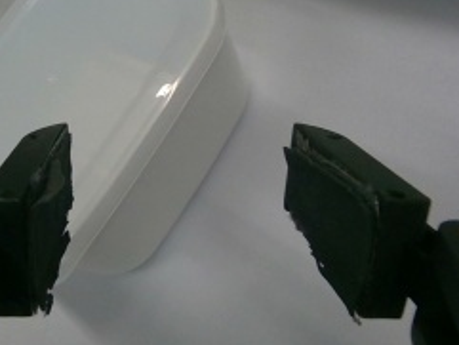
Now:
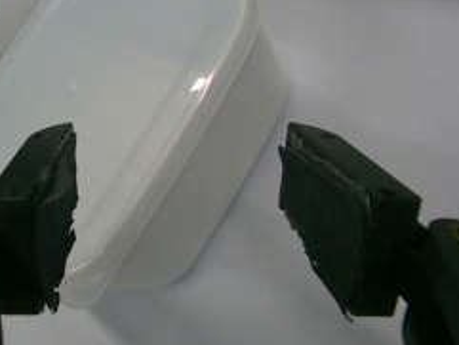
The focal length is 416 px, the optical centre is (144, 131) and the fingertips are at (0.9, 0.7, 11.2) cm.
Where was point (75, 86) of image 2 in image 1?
[51, 80]
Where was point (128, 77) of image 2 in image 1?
[102, 75]
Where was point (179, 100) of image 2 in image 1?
[149, 99]
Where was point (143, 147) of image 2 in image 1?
[114, 140]
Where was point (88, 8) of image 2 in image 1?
[67, 7]
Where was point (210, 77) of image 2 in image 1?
[178, 79]
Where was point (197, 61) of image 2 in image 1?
[166, 64]
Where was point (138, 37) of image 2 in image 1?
[112, 38]
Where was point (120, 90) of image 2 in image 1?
[95, 87]
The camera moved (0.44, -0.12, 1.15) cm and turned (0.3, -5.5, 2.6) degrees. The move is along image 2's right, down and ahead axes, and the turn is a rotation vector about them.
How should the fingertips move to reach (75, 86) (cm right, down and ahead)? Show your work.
In image 1: (51, 80)
Lens distortion: small
Without the rotation = (51, 80) rotated by (-0.3, 5.5, -2.6) degrees = (90, 86)
Disparity in x = 90 − 75 = 15 px
Pixels from centre = 90 − 144 = -54 px
Depth = (focal length × move right − pixels from centre × move ahead) / disparity = (416 × 0.44 − (-54) × 1.15) / 15 = (183.04 − (-62.1)) / 15 = 245.14 / 15 = 16.3 cm
Right of the camera = (x − centre x) × depth / focal length = (75 − 144) × 16.3 / 416 = -2.7 cm
Down from the camera = (y − centre y) × depth / focal length = (86 − 131) × 16.3 / 416 = -1.8 cm
From the fingertips = (right, down, depth) − fingertips = (-2.7, -1.8, 16.3) − (0.9, 0.7, 11.2) = (-3.6, -2.5, 5.1) cm
Between the fingers? no
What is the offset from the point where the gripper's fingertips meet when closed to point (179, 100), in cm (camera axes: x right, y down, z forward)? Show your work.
In image 1: (149, 99)
Lens distortion: small
Without the rotation = (149, 99) rotated by (-0.3, 5.5, -2.6) degrees = (188, 100)
Disparity in x = 188 − 179 = 9 px, too small to triangulate
Depth ≈ 12.4 cm
Right of the camera = (x − centre x) × depth / focal length = (179 − 144) × 12.4 / 416 = 1.0 cm
Down from the camera = (y − centre y) × depth / focal length = (100 − 131) × 12.4 / 416 = -0.9 cm
From the fingertips = (right, down, depth) − fingertips = (1.0, -0.9, 12.4) − (0.9, 0.7, 11.2) = (0.1, -1.6, 1.2) cm
Between the fingers? no
